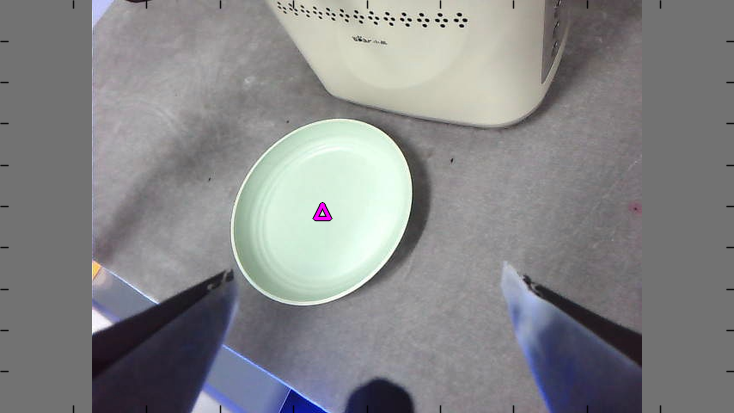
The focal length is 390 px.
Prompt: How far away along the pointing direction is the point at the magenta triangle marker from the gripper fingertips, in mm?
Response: Looks like 263 millimetres.

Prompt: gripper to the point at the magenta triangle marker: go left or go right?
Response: Pretty sure it's left.

